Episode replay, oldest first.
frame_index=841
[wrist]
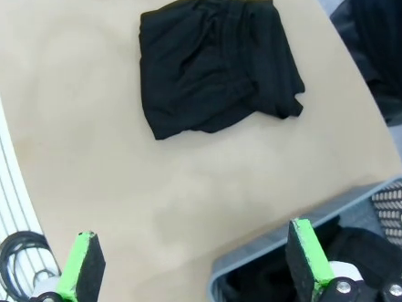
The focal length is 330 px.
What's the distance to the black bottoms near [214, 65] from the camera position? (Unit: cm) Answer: 48.0 centimetres
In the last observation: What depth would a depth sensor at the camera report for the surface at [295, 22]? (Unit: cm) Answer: 53.8 centimetres
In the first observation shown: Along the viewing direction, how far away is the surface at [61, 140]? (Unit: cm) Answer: 50.4 centimetres
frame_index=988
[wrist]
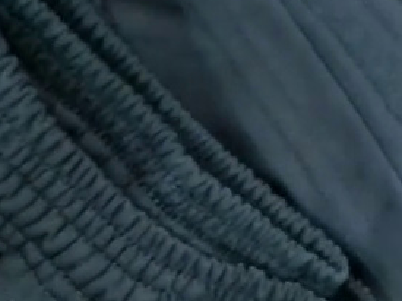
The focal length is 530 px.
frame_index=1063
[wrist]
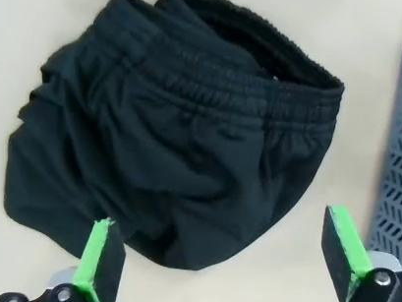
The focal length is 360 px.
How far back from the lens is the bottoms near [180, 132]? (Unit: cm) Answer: 22.4 centimetres
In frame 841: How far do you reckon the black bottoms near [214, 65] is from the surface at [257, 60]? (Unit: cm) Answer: 7.0 centimetres
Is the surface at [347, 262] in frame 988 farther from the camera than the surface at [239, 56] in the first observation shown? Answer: nope
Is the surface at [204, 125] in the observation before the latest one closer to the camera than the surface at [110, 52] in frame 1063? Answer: yep
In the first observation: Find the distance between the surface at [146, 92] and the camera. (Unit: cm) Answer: 49.0 centimetres
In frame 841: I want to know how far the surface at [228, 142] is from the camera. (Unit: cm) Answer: 50.9 centimetres
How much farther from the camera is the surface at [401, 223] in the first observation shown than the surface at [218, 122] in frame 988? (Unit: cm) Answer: 29.6 centimetres
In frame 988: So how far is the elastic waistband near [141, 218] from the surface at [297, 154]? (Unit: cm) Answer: 4.3 centimetres
